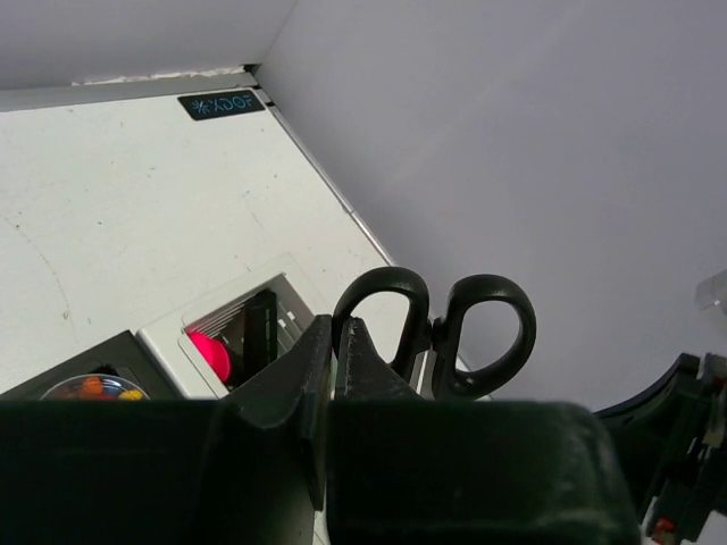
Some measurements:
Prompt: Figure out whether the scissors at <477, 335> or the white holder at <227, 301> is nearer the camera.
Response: The nearer one is the white holder.

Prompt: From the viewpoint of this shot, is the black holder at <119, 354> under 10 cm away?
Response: No.

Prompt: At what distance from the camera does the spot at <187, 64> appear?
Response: 51.5 cm from the camera.

